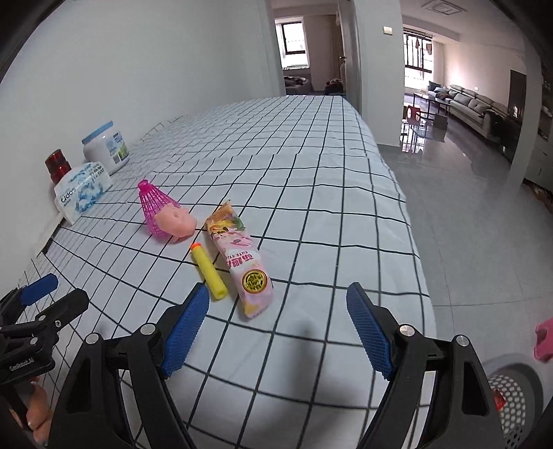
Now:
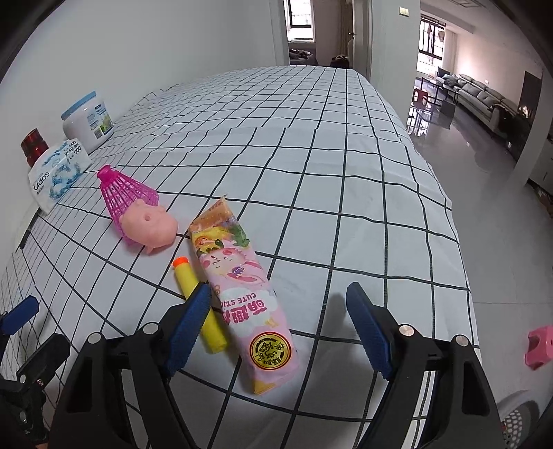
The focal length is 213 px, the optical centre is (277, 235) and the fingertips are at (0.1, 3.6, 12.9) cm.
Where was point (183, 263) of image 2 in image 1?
[198, 246]
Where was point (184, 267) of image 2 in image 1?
[199, 249]
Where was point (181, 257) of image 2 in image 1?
[197, 243]
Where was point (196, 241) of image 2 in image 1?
[210, 228]
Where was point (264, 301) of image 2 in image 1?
[252, 255]
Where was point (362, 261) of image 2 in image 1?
[321, 236]
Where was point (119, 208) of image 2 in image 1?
[153, 210]
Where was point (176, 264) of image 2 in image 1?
[193, 247]
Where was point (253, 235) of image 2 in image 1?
[248, 225]
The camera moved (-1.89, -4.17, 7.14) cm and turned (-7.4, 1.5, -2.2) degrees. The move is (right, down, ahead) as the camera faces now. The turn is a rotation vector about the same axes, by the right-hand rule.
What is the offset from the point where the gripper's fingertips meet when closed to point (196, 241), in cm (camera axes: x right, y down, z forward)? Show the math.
Match in image 1: (210, 228)
Lens distortion: small
Without the rotation = (210, 228) rotated by (7.4, -1.5, 2.2) degrees = (204, 197)
Disparity in y = 197 - 241 = -44 px
Pixels from centre = 197 - 235 = -38 px
Depth = (focal length × move down - pixels from centre × move ahead) / disparity = (213 × (-4.17) - (-38) × 7.14) / (-44) = (-888.21 - (-271.32)) / (-44) = -616.89 / (-44) = 14.0 cm
Right of the camera ≈ -5.6 cm
Down from the camera ≈ 0.4 cm
Offset = (right, down, depth) - fingertips = (-5.6, 0.4, 14.0) - (0.1, 3.6, 12.9) = (-5.7, -3.2, 1.1) cm
Between the fingers? no
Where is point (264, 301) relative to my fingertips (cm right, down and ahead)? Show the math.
Match in image 1: (252, 255)
Lens distortion: small
Without the rotation = (252, 255) rotated by (7.4, -1.5, 2.2) degrees = (246, 226)
Disparity in y = 226 - 301 = -75 px
Pixels from centre = 226 - 235 = -9 px
Depth = (focal length × move down - pixels from centre × move ahead) / disparity = (213 × (-4.17) - (-9) × 7.14) / (-75) = (-888.21 - (-64.26)) / (-75) = -823.95 / (-75) = 11.0 cm
Right of the camera = (x - centre x) × depth / focal length = (264 - 277) × 11.0 / 213 = -0.7 cm
Down from the camera = (y - centre y) × depth / focal length = (301 - 235) × 11.0 / 213 = 3.4 cm
Offset = (right, down, depth) - fingertips = (-0.7, 3.4, 11.0) - (0.1, 3.6, 12.9) = (-0.8, -0.2, -1.9) cm
Between the fingers? yes
